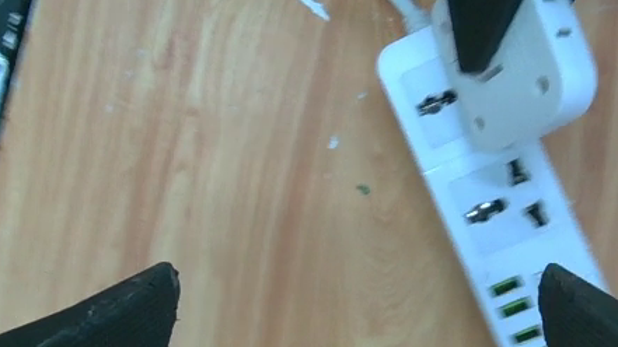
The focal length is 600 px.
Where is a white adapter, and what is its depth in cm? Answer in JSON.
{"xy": [531, 93], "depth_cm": 20.4}
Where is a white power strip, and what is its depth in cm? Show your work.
Position in the image: (495, 189)
Opposite edges: (445, 227), (557, 178)
Apparent size = sqrt((557 - 445)^2 + (227 - 178)^2) = 122 px
Actual size: about 5.2 cm
Depth = focal length * actual size / apparent size = 600 * 5.2 / 122 = 25.6 cm
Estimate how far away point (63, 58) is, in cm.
25.7
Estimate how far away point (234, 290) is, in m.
0.261
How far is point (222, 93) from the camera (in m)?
0.268
